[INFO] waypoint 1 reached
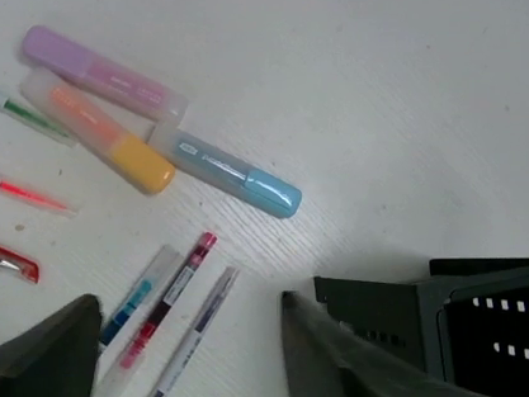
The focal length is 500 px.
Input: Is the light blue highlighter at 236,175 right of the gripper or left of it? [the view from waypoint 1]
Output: right
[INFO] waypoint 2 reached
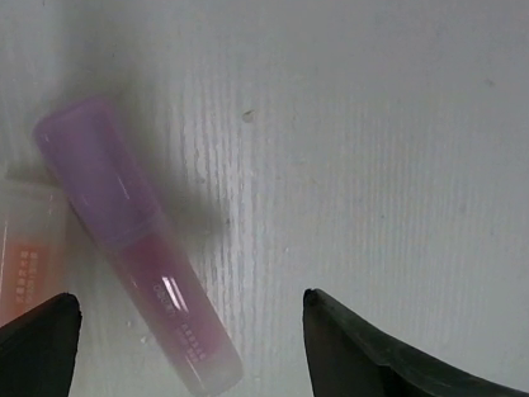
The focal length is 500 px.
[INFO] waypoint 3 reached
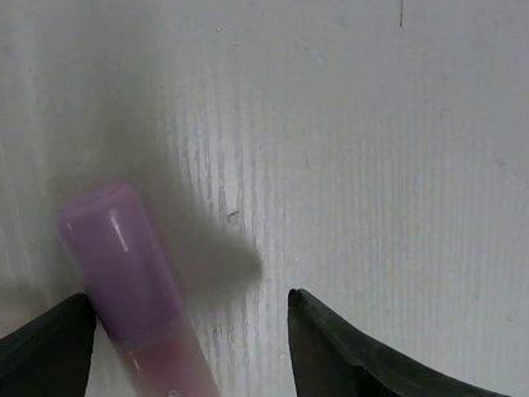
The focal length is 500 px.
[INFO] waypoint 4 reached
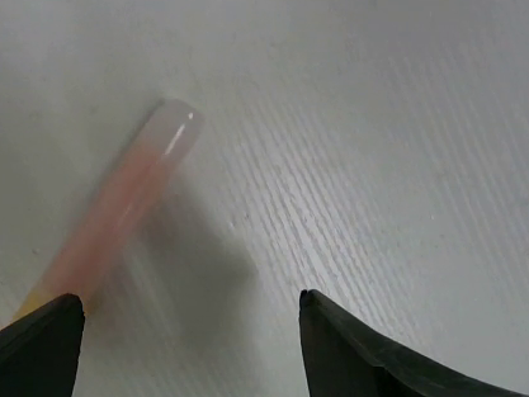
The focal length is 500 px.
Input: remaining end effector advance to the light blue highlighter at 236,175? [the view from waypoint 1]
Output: roughly 0.180 metres
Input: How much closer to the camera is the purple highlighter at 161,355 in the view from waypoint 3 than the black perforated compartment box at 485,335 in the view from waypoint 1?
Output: 0.185 metres
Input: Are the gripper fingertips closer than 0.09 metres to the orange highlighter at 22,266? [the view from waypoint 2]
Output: yep
